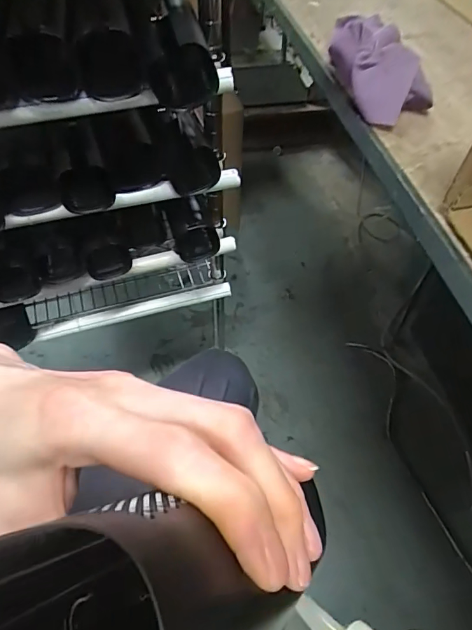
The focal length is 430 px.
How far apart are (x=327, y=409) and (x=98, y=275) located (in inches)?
25.05

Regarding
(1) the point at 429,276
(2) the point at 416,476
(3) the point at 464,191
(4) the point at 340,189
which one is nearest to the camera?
(3) the point at 464,191

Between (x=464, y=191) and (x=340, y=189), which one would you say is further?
(x=340, y=189)

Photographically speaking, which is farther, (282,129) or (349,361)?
(282,129)

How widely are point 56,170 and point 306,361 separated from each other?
2.557 feet

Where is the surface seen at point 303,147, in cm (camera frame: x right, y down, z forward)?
(25.6, -63.4, 164.2)

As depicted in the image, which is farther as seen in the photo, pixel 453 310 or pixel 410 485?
pixel 453 310

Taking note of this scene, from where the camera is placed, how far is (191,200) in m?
0.621

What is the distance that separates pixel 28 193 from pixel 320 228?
946 millimetres

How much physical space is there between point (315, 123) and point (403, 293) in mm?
741

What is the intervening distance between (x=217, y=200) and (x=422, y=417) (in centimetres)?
65.5

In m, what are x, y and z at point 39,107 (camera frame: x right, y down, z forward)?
(-0.203, -0.214, 0.448)

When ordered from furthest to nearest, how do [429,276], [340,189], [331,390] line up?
[340,189] → [429,276] → [331,390]

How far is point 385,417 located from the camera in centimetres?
97.8

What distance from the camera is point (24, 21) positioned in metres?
0.424

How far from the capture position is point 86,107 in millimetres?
463

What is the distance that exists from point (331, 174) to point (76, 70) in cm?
129.4

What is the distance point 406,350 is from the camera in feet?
3.526

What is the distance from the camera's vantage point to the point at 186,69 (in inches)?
16.61

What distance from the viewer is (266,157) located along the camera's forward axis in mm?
1657

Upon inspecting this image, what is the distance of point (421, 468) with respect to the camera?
0.932m

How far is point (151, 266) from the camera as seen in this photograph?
27.11 inches

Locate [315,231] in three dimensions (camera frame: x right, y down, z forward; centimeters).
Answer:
(24.0, -24.9, 130.3)
